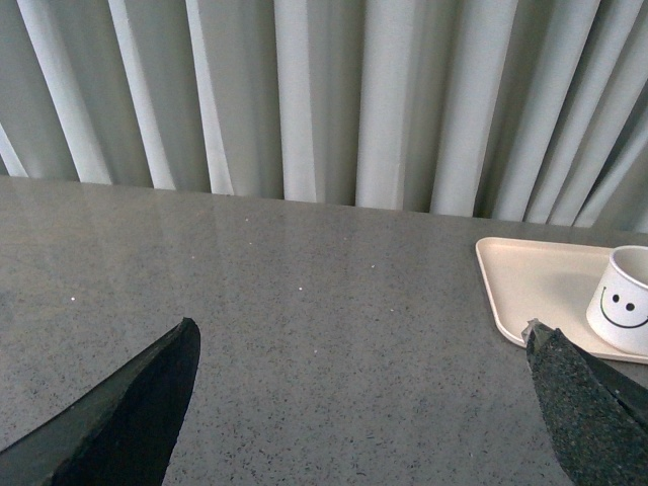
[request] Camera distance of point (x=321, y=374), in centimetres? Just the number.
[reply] 39.1
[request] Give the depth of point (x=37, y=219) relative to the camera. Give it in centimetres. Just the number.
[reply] 65.2
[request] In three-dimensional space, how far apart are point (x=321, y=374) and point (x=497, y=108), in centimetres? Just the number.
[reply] 47.3
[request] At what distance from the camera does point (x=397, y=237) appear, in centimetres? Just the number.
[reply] 62.1
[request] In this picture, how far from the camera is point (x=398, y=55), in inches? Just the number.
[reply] 21.9
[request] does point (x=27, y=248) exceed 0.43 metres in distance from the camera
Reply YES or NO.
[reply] YES
